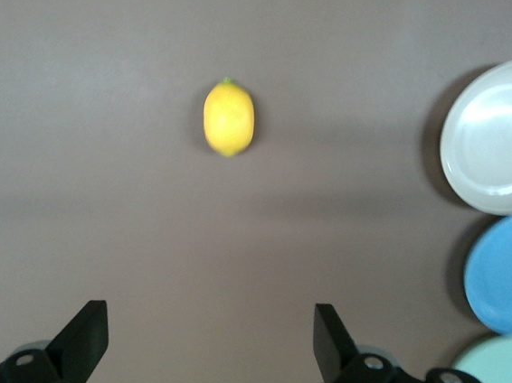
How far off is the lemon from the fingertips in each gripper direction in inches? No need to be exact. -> right: 0 inches, up: 5 inches, forward: 10 inches
